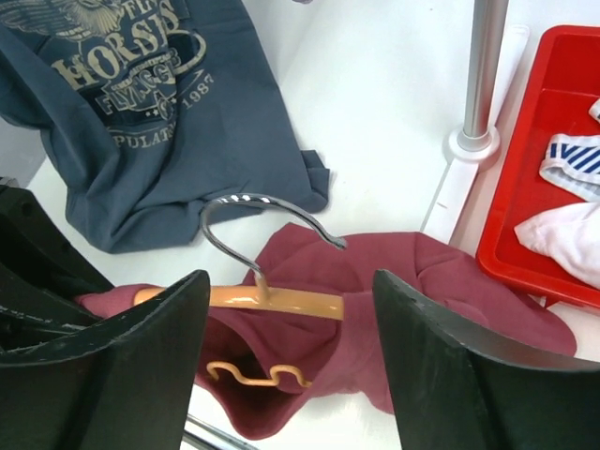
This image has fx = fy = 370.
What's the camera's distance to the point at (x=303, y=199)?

The camera is 44.7 cm from the point at (x=303, y=199).

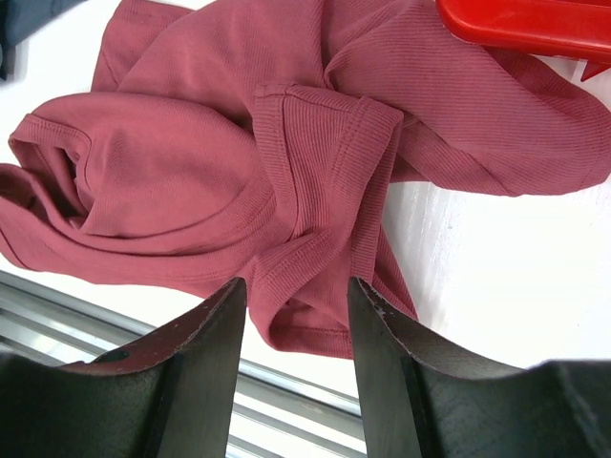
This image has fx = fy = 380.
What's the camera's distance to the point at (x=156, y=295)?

The camera is 30.2 cm from the point at (x=156, y=295).

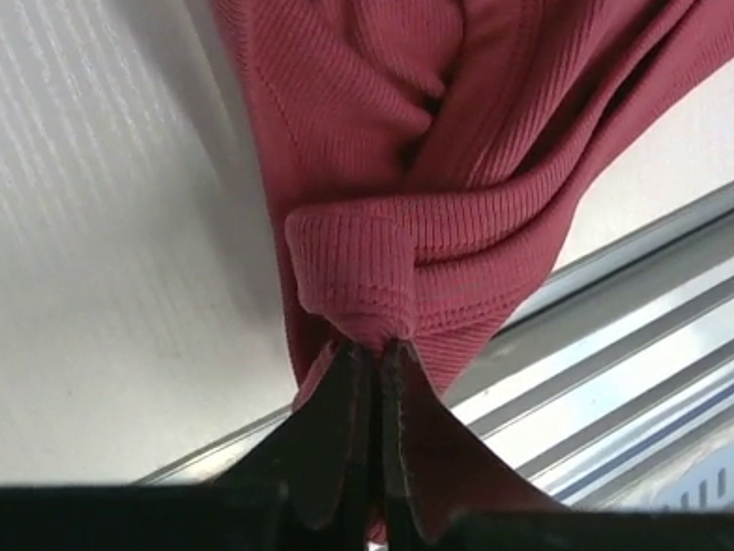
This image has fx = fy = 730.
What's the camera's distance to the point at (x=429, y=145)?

The camera is 17.9 cm from the point at (x=429, y=145).

